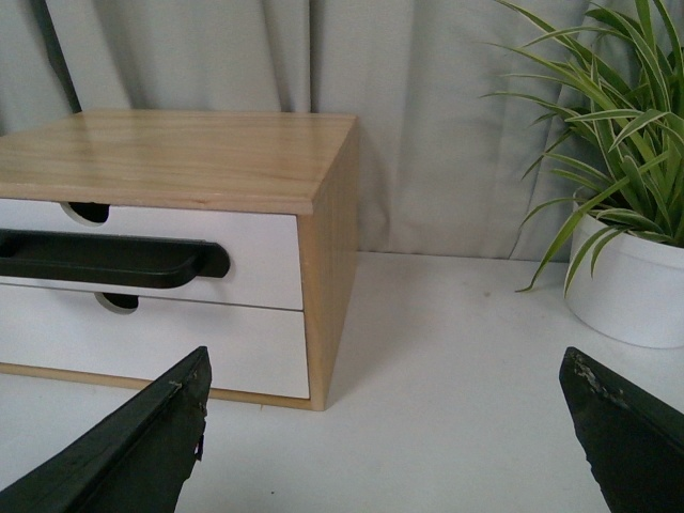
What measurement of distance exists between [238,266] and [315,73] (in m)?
0.30

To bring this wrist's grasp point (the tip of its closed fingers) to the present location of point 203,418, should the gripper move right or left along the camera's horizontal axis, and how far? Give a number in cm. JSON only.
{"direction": "left", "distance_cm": 3.9}

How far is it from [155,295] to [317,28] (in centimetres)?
34.2

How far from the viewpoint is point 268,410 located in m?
0.39

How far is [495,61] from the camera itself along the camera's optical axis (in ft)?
1.58

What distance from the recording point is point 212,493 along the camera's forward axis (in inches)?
12.90

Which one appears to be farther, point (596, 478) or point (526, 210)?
point (526, 210)

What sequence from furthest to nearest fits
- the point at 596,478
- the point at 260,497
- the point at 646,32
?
1. the point at 646,32
2. the point at 260,497
3. the point at 596,478

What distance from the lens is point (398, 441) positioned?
0.36m

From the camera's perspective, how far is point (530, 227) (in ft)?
1.91

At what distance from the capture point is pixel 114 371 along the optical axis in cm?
40.6

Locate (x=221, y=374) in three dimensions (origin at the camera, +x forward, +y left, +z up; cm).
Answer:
(38.2, 10.8, -10.2)

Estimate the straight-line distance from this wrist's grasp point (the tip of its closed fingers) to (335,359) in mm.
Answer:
353

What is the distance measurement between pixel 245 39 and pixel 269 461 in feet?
1.46

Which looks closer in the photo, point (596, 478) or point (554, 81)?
point (596, 478)

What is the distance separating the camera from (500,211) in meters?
0.57

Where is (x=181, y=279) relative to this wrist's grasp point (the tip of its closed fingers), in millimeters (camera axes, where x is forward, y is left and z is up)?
(191, 118, 10)

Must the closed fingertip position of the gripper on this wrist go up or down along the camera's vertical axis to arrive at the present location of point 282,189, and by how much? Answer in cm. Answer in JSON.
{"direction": "up", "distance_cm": 7.2}

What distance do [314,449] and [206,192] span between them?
22.8 cm

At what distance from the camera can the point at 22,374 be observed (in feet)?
1.42

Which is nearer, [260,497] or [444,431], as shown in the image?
[260,497]

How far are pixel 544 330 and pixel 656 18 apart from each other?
1.104 feet

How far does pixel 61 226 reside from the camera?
0.32 metres

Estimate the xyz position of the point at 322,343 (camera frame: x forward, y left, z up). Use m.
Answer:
(0.347, 0.016, -0.067)

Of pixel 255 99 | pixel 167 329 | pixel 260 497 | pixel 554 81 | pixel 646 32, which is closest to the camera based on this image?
pixel 260 497

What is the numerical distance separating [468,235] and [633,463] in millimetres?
544

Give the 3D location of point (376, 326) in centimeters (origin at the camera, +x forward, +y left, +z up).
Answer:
(49.7, -4.0, -7.6)
